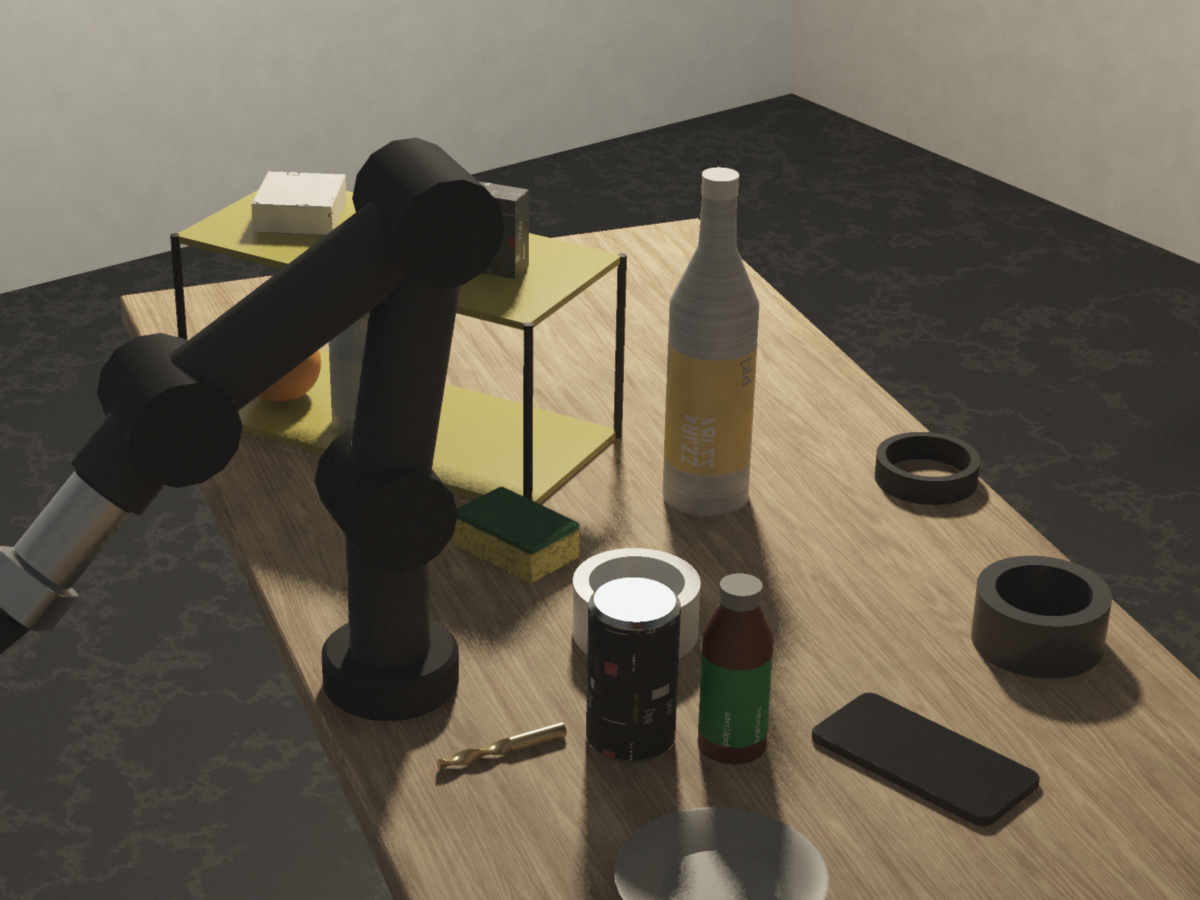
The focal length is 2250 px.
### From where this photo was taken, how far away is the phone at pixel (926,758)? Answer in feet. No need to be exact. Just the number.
5

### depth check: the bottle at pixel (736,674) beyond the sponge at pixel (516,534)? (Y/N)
N

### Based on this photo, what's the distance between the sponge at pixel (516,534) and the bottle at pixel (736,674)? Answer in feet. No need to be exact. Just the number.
1

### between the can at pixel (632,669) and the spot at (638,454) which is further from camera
spot at (638,454)

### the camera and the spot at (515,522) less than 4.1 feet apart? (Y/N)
N

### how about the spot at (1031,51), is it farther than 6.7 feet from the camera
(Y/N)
Y

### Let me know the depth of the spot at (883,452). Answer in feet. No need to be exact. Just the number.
7

